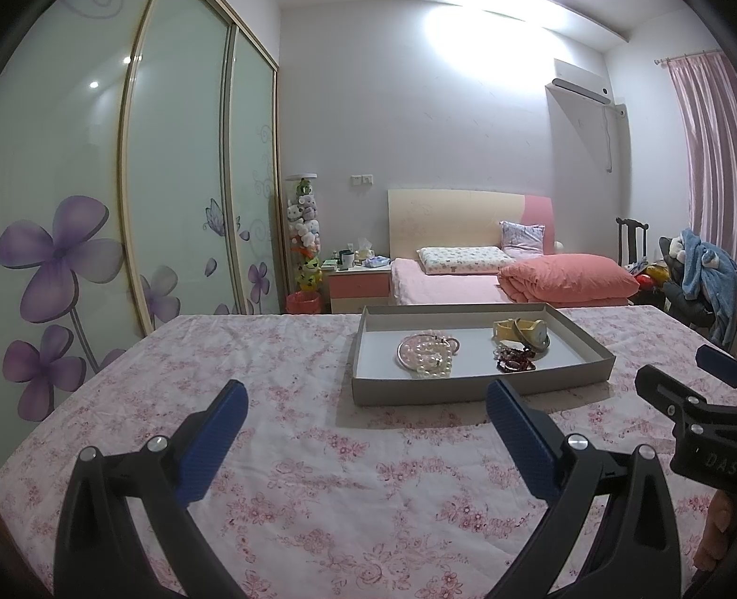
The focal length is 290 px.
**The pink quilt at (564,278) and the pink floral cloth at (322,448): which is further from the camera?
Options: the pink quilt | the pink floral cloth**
the pink quilt

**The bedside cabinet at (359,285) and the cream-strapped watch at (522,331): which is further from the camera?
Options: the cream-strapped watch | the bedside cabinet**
the bedside cabinet

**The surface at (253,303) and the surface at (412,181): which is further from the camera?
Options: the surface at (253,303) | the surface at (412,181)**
the surface at (412,181)

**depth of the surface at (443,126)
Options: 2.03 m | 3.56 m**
2.03 m

